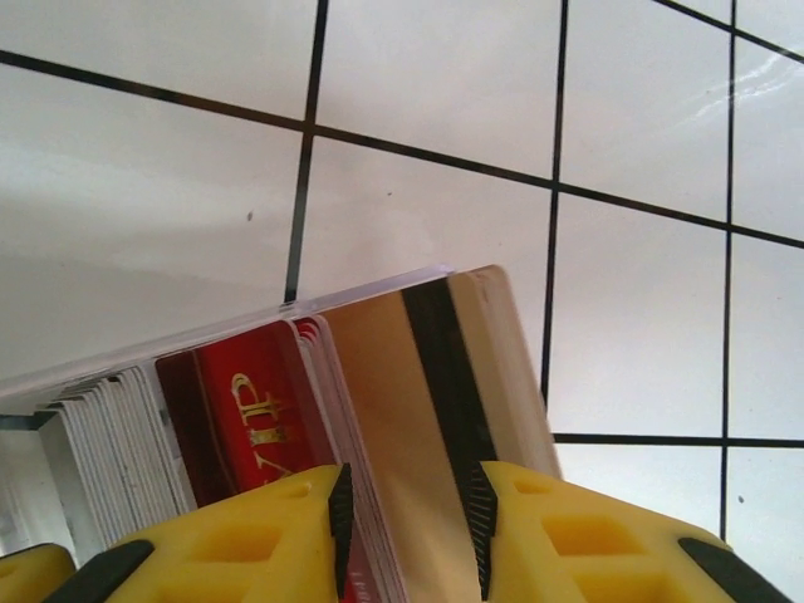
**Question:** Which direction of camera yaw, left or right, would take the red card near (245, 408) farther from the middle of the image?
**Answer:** Right.

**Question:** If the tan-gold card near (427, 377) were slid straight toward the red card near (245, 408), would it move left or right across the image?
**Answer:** Left.

